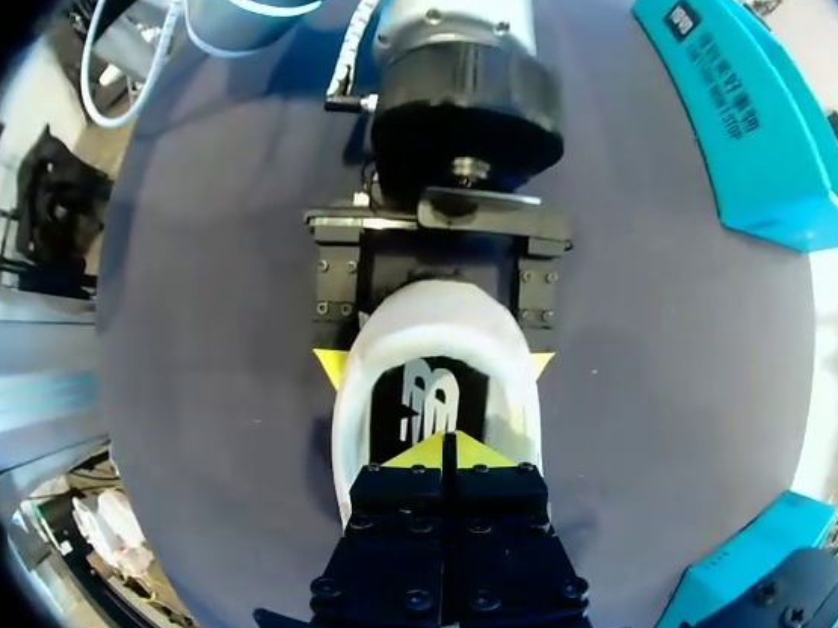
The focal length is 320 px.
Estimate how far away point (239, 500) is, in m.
0.177
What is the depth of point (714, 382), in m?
0.219
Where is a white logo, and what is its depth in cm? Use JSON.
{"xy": [432, 391], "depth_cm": 15.1}
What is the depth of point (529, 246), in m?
0.149
